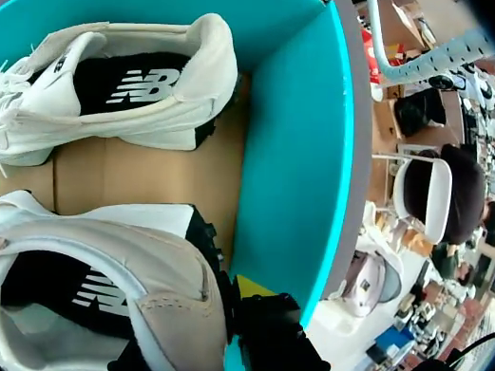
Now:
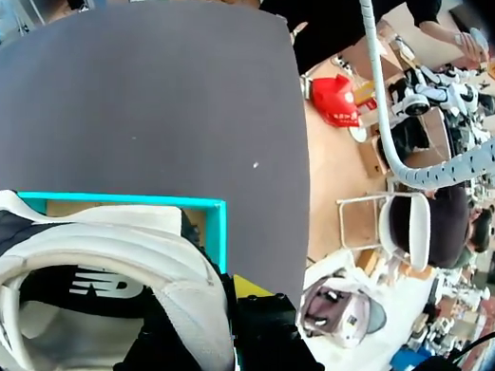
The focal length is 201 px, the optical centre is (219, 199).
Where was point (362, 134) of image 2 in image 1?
[379, 93]
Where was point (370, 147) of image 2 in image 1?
[386, 108]
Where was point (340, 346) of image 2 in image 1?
[351, 314]
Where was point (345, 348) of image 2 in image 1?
[356, 317]
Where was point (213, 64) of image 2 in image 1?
out of view
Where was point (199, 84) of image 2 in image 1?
out of view
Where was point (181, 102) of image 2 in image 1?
out of view
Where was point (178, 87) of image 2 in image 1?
out of view
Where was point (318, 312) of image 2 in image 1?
hidden
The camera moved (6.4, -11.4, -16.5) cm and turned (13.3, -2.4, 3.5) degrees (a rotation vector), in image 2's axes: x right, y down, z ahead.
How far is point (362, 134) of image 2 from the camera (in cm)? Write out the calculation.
Same point in image 1: (379, 93)
Lens distortion: too large to triangulate
Depth by eye ≈ 141.3 cm
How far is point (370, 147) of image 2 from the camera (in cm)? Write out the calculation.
Same point in image 1: (386, 108)
Lens distortion: too large to triangulate
Depth by eye ≈ 131.7 cm
